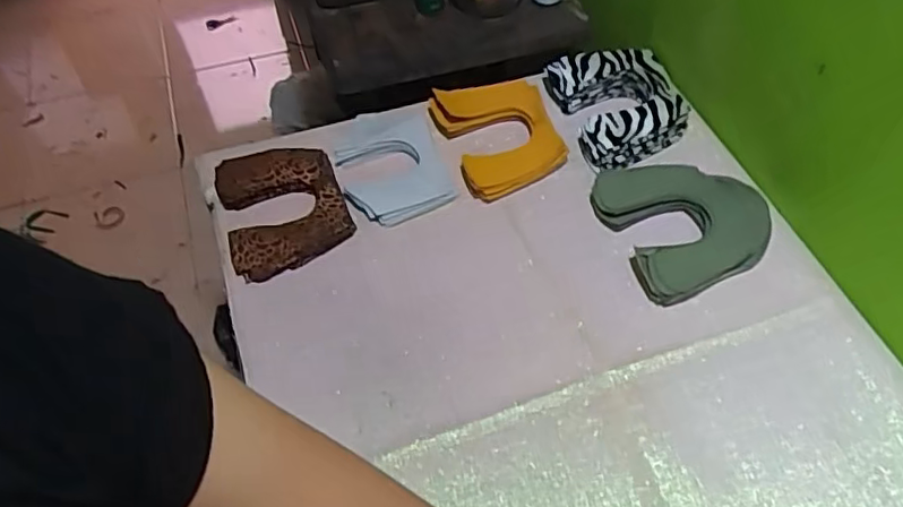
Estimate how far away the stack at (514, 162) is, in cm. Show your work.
Opposite edges: (435, 89), (492, 201)
Physical span ≈ 15.1 cm
Span in pixels = √((492 - 435)² + (201 - 89)²) = 126 px
Focal length ≈ 690 px
Distance from the camera = focal length · physical span / span in pixels = 690 · 15.1 / 126 = 82.7 cm
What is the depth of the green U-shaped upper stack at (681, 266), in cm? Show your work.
Opposite edges: (593, 212), (770, 212)
Physical span ≈ 19.3 cm
Span in pixels = 770 - 593 = 177 px
Distance from the camera = focal length · physical span / span in pixels = 690 · 19.3 / 177 = 75.2 cm
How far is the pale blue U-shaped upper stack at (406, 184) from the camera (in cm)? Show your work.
Opposite edges: (371, 117), (412, 218)
Physical span ≈ 12.8 cm
Span in pixels = √((412 - 371)² + (218 - 117)²) = 109 px
Distance from the camera = focal length · physical span / span in pixels = 690 · 12.8 / 109 = 81.0 cm
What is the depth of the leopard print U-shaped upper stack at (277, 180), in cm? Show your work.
Opposite edges: (228, 246), (346, 200)
Physical span ≈ 14.2 cm
Span in pixels = √((346 - 228)² + (246 - 200)²) = 127 px
Distance from the camera = focal length · physical span / span in pixels = 690 · 14.2 / 127 = 77.1 cm
